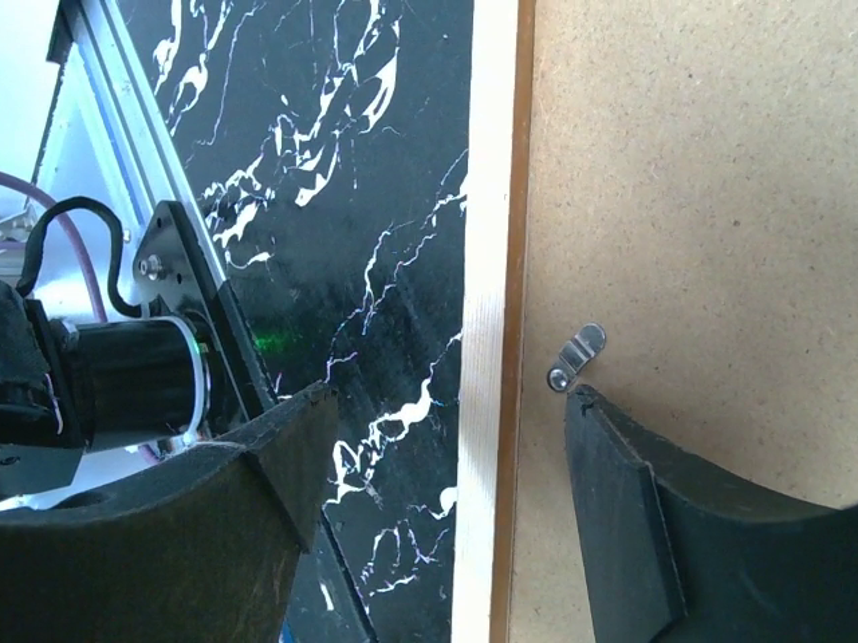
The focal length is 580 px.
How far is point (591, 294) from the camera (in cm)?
15.0
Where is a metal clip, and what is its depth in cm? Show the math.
Position in the image: (574, 359)
Edge pixels: (549, 388), (600, 326)
Size in pixels = √((600 − 549)² + (388 − 326)²) = 80 px
Physical size ≈ 2.2 cm
Depth = focal length × physical size / size in pixels = 580 × 2.2 / 80 = 15.9 cm
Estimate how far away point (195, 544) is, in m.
0.073
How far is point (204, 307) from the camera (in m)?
0.303
